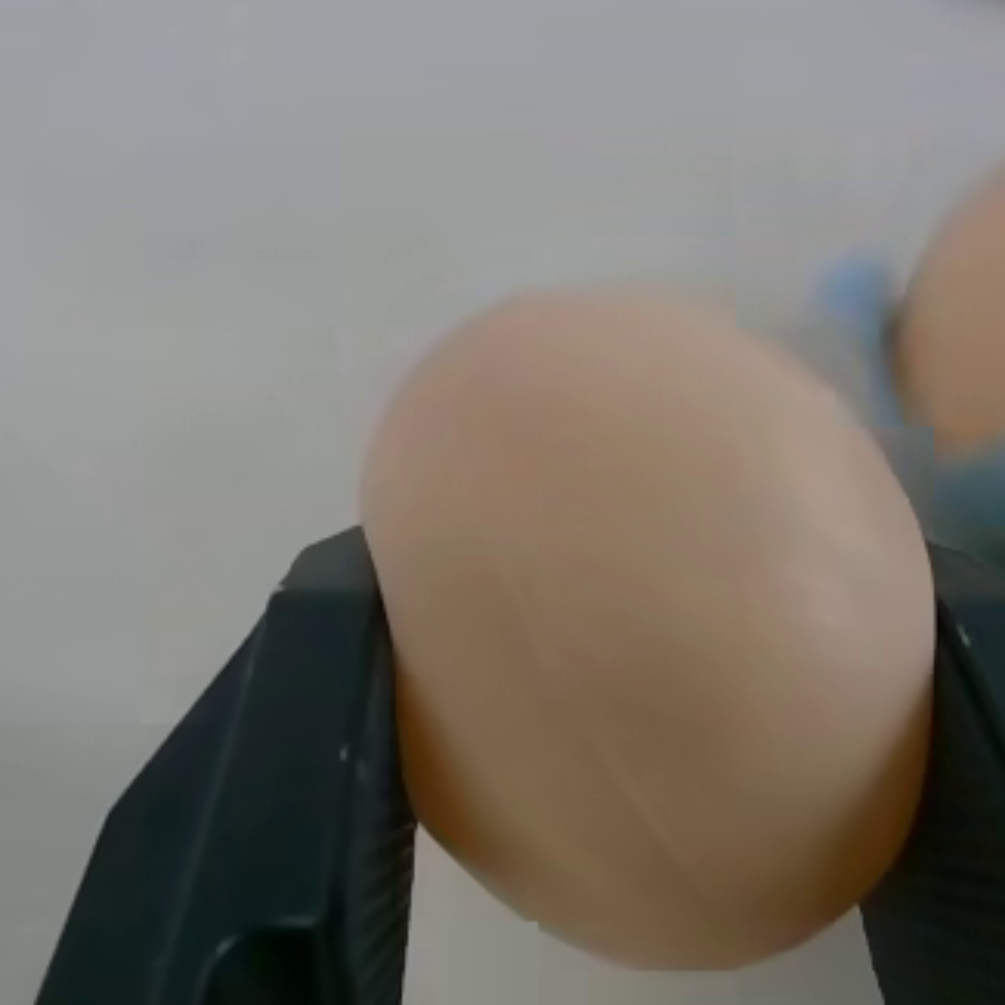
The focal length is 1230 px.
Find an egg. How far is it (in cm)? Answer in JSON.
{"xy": [650, 561], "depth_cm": 6.8}
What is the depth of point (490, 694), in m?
0.07
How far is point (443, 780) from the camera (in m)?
0.07
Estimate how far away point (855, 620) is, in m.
0.07
